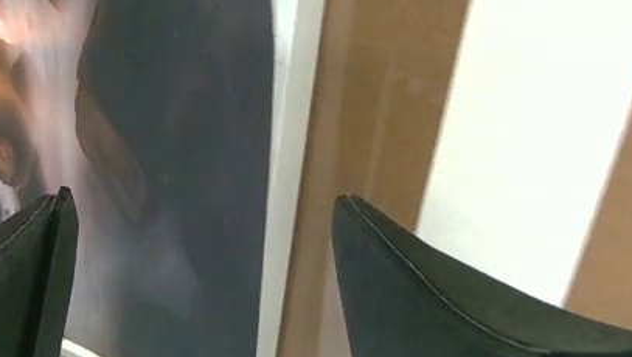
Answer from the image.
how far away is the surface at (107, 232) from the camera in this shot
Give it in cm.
The surface at (107, 232) sits about 28.8 cm away.
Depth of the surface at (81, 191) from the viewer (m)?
Roughly 0.289 m.
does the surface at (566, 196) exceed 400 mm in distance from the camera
Nope.
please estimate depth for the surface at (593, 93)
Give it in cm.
Roughly 20.7 cm.
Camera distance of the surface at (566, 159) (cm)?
21.7 cm, roughly.
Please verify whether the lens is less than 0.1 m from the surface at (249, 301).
Nope.
